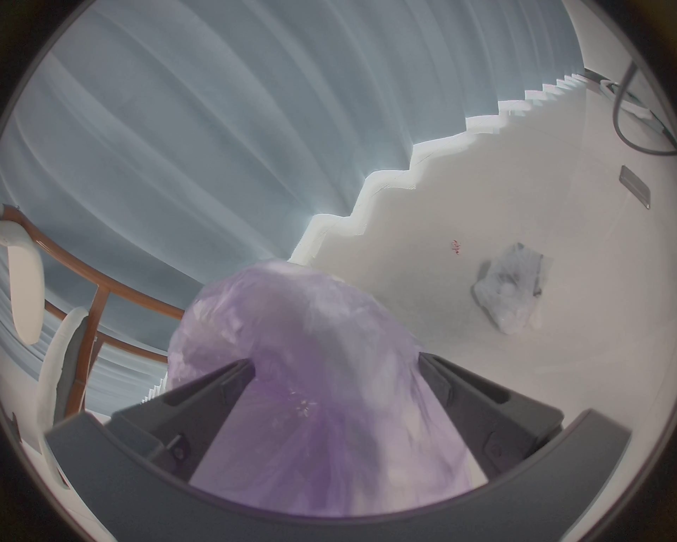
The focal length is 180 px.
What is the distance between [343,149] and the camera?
39.7 centimetres

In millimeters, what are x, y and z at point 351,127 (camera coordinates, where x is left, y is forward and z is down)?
(-33, 373, -348)

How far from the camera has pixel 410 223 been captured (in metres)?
0.38

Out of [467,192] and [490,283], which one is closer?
[490,283]

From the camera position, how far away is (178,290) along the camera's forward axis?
368 mm

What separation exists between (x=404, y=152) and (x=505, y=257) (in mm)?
357

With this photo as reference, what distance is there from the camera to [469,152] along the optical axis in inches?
14.91

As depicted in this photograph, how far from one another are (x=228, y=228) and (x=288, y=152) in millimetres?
214

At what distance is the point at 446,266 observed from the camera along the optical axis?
0.29m

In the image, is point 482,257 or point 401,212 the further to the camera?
point 401,212

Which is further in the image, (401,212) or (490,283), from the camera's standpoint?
(401,212)

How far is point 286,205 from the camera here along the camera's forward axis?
0.44 meters

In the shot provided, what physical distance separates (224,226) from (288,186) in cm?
18.5

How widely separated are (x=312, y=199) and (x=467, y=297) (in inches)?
15.88

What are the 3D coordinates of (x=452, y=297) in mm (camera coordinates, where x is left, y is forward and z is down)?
(-187, 265, 42)

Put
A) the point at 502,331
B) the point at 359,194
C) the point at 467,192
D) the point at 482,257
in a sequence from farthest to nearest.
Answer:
the point at 359,194, the point at 467,192, the point at 482,257, the point at 502,331

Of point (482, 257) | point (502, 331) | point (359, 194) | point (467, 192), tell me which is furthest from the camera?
point (359, 194)

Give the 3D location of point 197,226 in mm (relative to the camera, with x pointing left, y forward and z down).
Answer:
(352, 383, -112)

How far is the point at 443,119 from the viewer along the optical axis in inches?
14.45

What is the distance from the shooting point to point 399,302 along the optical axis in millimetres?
312

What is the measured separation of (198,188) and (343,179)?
1.034 feet

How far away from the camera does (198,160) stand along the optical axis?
0.27 m

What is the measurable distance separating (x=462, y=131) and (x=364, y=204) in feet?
1.26
